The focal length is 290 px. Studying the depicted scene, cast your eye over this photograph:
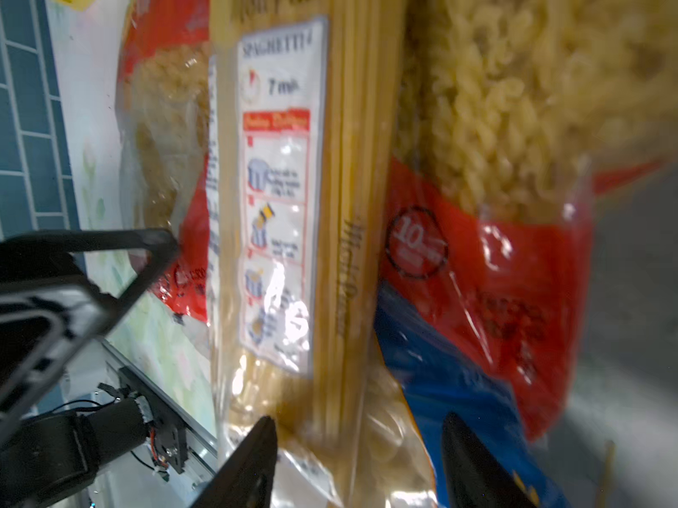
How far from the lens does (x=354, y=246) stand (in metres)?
0.080

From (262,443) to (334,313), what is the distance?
39mm

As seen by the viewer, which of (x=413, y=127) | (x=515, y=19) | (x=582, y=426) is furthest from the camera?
(x=582, y=426)

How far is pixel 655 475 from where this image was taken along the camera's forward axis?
95mm

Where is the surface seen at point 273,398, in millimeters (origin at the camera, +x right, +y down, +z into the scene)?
(-22, 46, 96)

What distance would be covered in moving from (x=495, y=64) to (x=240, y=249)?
8.7 cm

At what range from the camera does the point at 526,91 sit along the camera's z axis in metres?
0.066

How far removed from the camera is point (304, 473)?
0.307 feet

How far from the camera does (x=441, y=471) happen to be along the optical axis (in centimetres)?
9.4

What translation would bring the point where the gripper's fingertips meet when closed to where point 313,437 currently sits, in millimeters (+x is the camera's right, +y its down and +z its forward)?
(-12, 2, -2)

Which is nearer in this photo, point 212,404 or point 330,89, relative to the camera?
point 330,89

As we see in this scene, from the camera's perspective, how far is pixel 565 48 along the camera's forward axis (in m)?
0.060

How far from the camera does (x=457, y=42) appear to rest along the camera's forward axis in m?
0.072

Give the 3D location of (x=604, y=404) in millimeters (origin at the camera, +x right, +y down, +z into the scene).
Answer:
(102, 54, 103)

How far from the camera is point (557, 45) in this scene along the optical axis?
61 millimetres

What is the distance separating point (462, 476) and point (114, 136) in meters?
0.476

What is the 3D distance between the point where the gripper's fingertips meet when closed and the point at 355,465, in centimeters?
1.3

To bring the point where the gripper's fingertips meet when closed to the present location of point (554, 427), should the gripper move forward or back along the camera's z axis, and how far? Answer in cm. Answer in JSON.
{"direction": "forward", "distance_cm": 2.1}

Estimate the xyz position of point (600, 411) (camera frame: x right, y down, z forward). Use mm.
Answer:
(101, 57, 104)

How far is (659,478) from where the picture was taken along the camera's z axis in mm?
95

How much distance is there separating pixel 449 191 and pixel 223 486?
90mm

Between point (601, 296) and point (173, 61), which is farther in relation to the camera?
point (173, 61)

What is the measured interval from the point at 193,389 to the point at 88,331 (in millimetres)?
273

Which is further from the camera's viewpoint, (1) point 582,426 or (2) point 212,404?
(2) point 212,404

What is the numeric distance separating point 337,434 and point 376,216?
0.064 m

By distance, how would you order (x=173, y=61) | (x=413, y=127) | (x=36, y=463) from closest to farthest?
(x=413, y=127)
(x=173, y=61)
(x=36, y=463)

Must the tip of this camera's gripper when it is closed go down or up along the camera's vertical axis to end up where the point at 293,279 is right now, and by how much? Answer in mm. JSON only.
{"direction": "up", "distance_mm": 46}
